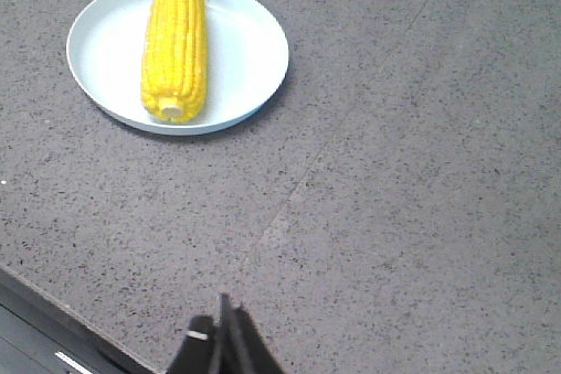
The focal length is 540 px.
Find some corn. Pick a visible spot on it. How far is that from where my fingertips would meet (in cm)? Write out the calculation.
Where the fingertips would meet: pixel (226, 355), depth ≈ 11.7 cm
Corn: pixel (173, 81), depth ≈ 39.7 cm
Forward = object depth - fingertip depth = 39.7 - 11.7 = 28.0 cm
Right of the fingertips ≈ -3.1 cm
Down from the fingertips ≈ -12.4 cm
Total distance = sqrt(forward^2 + right^2 + down^2) = sqrt(28.0^2 + (-3.1)^2 + (-12.4)^2) = 30.8 cm
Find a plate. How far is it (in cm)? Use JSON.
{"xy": [246, 65], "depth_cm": 47.1}
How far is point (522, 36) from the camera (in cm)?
52.4
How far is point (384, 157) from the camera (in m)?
0.429
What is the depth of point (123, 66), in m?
0.459
